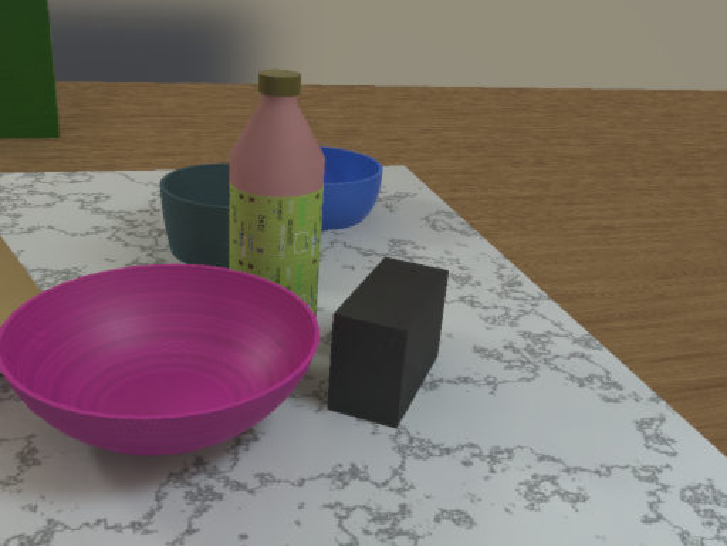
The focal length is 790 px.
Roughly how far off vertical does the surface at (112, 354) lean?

Roughly 53°

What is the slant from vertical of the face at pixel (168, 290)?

Roughly 27°

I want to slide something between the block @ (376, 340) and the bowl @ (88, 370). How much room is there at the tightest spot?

Roughly 8 mm

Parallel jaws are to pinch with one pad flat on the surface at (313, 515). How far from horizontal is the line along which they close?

Roughly 90°

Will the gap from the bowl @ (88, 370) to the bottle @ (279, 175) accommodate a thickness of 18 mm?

No

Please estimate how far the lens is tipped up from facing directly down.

Roughly 65°

